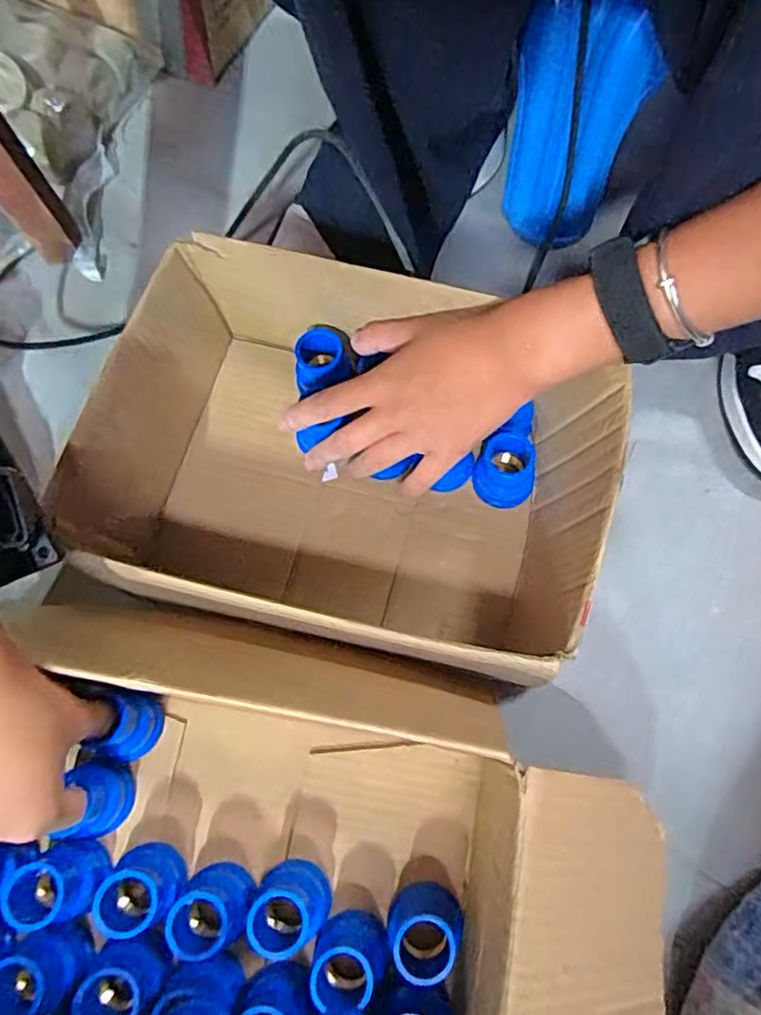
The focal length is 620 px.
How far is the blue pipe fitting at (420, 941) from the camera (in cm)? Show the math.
Endpoints: (423, 880), (423, 988)
Real size ~ 5.8 cm
Apparent size = 988 - 880 = 108 px
Distance from the camera = focal length * real size / apparent size = 620 * 5.8 / 108 = 33.3 cm
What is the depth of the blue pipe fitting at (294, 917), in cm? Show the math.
Endpoints: (289, 859), (288, 959)
Real size ~ 5.4 cm
Apparent size = sqrt((289 - 288)**2 + (959 - 859)**2) = 100 px
Distance from the camera = focal length * real size / apparent size = 620 * 5.4 / 100 = 33.5 cm
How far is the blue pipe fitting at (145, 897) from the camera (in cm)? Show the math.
Endpoints: (174, 848), (104, 939)
Real size ~ 6.2 cm
Apparent size = sqrt((174 - 104)**2 + (939 - 848)**2) = 115 px
Distance from the camera = focal length * real size / apparent size = 620 * 6.2 / 115 = 33.4 cm
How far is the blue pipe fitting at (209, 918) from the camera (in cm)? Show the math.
Endpoints: (242, 866), (179, 962)
Real size ~ 6.2 cm
Apparent size = sqrt((242 - 179)**2 + (962 - 866)**2) = 115 px
Distance from the camera = focal length * real size / apparent size = 620 * 6.2 / 115 = 33.4 cm
